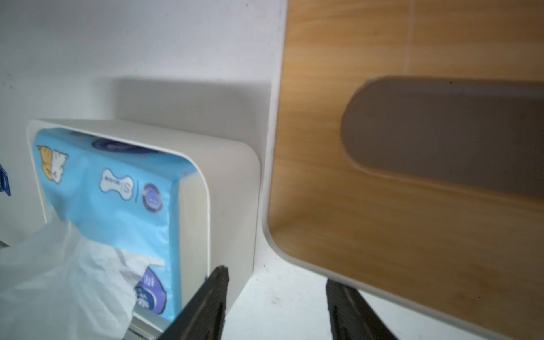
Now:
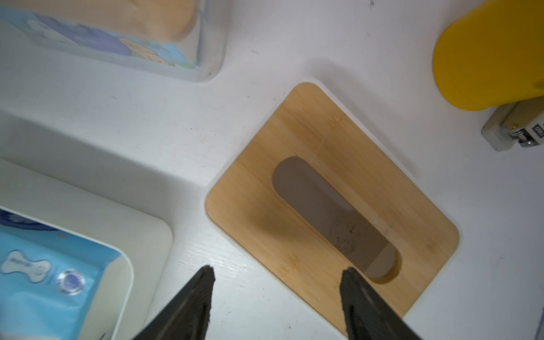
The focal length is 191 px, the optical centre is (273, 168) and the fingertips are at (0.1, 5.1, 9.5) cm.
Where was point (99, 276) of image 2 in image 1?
[174, 190]
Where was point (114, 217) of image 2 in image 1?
[191, 139]
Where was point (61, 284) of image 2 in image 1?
[146, 200]
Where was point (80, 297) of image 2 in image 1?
[164, 215]
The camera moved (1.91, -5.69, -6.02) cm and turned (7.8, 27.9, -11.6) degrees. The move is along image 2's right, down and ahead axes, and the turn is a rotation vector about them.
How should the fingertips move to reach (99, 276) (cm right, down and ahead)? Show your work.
Same point in image 1: (174, 190)
Lens distortion: small
Corrected for the turn = (174, 190) rotated by (-7.8, -27.9, 11.6) degrees = (-17, 192)
Parallax in x = -17 - 99 = -116 px
Pixels from centre = -17 - 273 = -290 px
Depth = (focal length * move right - pixels from centre * move ahead) / parallax = (191 * 1.91 - (-290) * (-6.02)) / (-116) = (364.81 - 1745.8) / (-116) = -1380.99 / (-116) = 11.9 cm
Right of the camera: about -10.9 cm
Down from the camera: about 6.3 cm
From the fingertips = (right, down, depth) - fingertips = (-10.9, 6.3, 11.9) - (0.1, 5.1, 9.5) = (-11.0, 1.2, 2.4) cm
Would the fingertips close on that exact spot? no
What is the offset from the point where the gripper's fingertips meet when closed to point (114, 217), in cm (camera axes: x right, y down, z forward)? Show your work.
Same point in image 1: (191, 139)
Lens distortion: small
Corrected for the turn = (191, 139) rotated by (-7.8, -27.9, 11.6) degrees = (51, 124)
Parallax in y = 124 - 217 = -93 px
Pixels from centre = 124 - 168 = -44 px
Depth = (focal length * move down - pixels from centre * move ahead) / parallax = (191 * (-5.69) - (-44) * (-6.02)) / (-93) = (-1086.79 - 264.88) / (-93) = -1351.67 / (-93) = 14.5 cm
Right of the camera: about -12.1 cm
Down from the camera: about 3.5 cm
From the fingertips = (right, down, depth) - fingertips = (-12.1, 3.5, 14.5) - (0.1, 5.1, 9.5) = (-12.2, -1.6, 5.0) cm
Would the fingertips close on that exact spot? no
